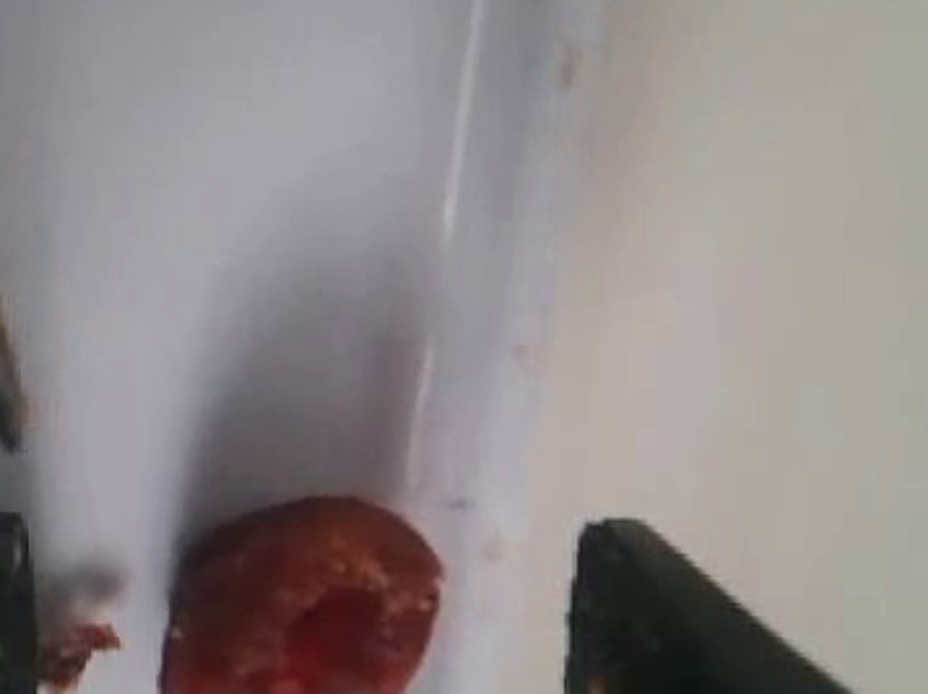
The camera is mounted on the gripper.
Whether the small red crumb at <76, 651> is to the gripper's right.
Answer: no
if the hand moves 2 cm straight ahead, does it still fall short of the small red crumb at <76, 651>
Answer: no
